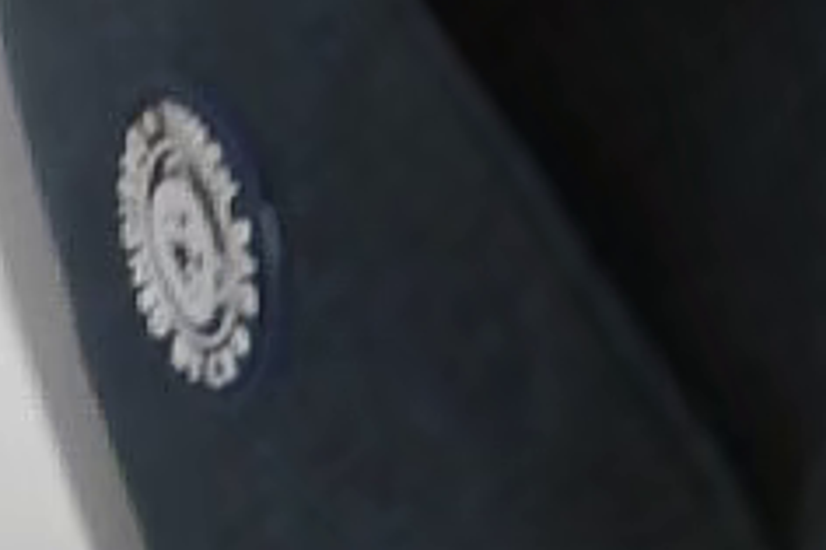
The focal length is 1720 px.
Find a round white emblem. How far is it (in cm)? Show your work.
Location: (194, 250)
Edge pixels: (158, 98), (230, 387)
Span in the image = √((230 - 158)² + (387 - 98)²) = 298 px
True span ≈ 3.8 cm
Depth = focal length × true span / span in the image = 1720 × 3.8 / 298 = 21.9 cm
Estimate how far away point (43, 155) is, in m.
0.25
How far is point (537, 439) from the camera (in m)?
0.17
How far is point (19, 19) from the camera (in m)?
0.25
